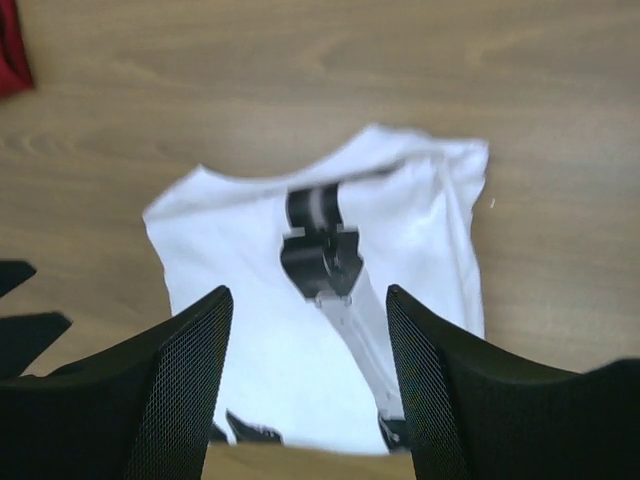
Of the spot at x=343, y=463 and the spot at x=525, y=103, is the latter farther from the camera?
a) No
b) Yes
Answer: a
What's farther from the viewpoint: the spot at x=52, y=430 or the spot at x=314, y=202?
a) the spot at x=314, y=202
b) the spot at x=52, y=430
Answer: a
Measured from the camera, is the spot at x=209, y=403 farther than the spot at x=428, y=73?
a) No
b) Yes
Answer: a
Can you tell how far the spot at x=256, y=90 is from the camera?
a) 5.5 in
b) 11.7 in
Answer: b
